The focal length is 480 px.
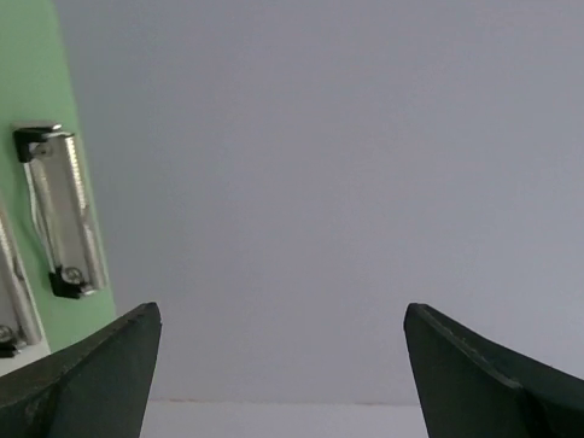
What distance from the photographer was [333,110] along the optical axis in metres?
0.299

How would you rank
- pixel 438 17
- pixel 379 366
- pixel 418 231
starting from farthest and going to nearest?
pixel 379 366 → pixel 418 231 → pixel 438 17

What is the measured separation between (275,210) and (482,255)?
0.515 feet

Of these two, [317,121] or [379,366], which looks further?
[379,366]

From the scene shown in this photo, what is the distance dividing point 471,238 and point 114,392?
11.57 inches

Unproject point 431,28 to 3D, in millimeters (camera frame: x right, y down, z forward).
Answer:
(80, -109, 277)

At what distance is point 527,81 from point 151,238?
268 mm

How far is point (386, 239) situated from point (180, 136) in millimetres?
160

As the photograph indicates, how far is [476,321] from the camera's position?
381 mm

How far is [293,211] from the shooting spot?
0.332m

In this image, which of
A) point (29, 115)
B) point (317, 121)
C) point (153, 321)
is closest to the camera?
point (153, 321)

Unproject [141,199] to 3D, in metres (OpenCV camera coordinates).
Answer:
(-0.104, -0.013, 0.327)

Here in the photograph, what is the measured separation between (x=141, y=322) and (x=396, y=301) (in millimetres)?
274

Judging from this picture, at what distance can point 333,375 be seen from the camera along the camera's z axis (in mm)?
409

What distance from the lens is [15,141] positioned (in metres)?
0.222

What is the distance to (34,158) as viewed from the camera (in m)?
0.228

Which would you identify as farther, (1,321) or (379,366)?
(379,366)

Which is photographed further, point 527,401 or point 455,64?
point 455,64

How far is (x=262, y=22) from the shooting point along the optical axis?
0.276 metres

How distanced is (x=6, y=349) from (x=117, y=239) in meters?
0.114

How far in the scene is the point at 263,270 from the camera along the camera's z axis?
35.6 cm

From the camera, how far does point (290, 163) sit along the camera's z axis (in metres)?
0.316

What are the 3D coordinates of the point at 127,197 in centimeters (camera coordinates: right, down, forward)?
(-11.3, -1.5, 32.6)
